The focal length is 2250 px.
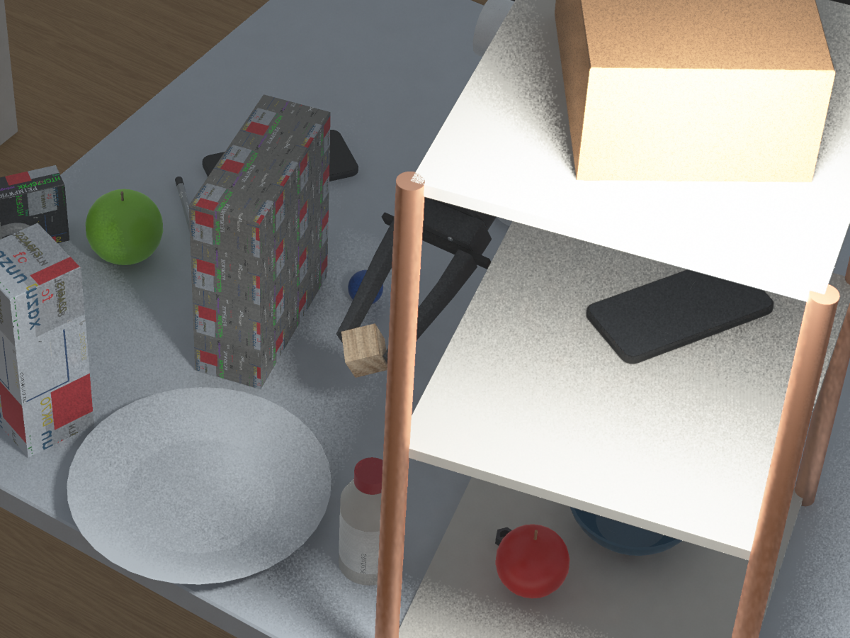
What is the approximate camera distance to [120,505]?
1.974 meters

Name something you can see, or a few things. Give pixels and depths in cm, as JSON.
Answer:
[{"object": "phone", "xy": [674, 313], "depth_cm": 178.6}]

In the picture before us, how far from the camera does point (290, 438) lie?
202.7 cm

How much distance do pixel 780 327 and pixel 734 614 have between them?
0.893 feet

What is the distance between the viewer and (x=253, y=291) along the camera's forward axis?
6.583 feet

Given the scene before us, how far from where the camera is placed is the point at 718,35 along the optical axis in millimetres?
1476

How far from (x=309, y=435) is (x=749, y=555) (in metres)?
0.525

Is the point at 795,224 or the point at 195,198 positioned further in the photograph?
the point at 195,198

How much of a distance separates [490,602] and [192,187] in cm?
60.9

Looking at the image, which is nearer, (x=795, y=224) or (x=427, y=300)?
(x=795, y=224)

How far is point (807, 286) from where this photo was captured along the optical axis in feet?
4.744

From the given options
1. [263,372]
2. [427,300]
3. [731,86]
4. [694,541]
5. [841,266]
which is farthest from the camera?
[841,266]

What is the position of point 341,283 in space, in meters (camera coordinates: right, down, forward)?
(-0.081, -0.034, 2.199)

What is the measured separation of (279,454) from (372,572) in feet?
0.537

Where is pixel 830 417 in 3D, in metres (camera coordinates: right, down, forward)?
(0.349, 0.085, 1.938)

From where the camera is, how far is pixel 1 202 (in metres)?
2.159

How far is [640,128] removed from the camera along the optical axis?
1481mm

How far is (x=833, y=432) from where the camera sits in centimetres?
208.4
